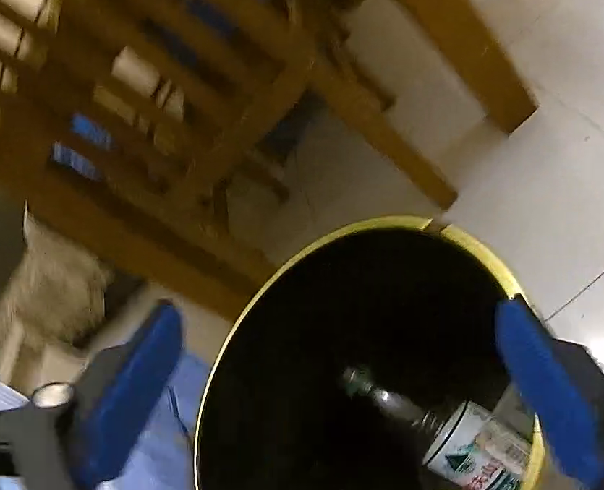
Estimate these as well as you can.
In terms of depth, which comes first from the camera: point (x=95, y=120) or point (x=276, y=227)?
point (x=95, y=120)

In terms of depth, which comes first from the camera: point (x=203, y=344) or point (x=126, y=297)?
point (x=203, y=344)

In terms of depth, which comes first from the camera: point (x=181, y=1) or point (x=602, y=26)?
point (x=181, y=1)

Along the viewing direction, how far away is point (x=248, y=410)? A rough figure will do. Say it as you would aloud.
three hundred twenty-four millimetres

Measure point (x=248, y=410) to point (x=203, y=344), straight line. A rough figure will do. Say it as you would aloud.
nine hundred forty-three millimetres

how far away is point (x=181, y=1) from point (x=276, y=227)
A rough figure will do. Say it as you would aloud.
seven hundred seventy-two millimetres

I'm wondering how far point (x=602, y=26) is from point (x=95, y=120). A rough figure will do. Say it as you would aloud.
nine hundred ninety-three millimetres

